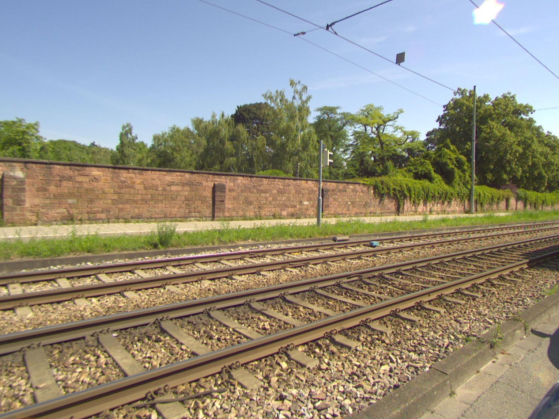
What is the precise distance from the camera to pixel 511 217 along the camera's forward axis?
2441 centimetres

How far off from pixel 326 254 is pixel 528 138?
49.9m

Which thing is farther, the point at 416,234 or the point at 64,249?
the point at 416,234

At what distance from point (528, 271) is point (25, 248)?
10.3 metres

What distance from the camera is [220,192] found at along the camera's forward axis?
15.9 meters

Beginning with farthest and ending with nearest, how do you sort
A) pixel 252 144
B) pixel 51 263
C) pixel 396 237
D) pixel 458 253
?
pixel 252 144
pixel 396 237
pixel 458 253
pixel 51 263

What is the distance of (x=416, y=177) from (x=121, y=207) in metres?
23.6

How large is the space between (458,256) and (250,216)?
31.9 ft

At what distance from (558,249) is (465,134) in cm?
4256

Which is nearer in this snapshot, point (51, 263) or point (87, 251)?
point (51, 263)

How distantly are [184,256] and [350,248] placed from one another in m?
4.91

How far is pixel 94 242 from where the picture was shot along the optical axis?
26.3 ft

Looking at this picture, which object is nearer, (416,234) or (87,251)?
(87,251)

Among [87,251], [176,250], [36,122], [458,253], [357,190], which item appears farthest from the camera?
[36,122]

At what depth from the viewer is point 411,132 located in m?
43.9

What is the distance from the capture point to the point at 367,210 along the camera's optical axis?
23.1 m

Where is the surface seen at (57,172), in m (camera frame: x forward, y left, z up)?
(12.01, 7.38, 1.17)

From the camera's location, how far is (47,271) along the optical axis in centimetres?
617

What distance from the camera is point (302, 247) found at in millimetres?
10129

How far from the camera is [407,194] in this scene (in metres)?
25.8

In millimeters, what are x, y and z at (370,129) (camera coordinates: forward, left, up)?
(48019, -12042, 10196)

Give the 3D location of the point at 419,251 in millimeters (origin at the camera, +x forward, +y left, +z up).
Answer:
(10536, -4044, -1162)

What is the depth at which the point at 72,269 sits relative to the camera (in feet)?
21.0
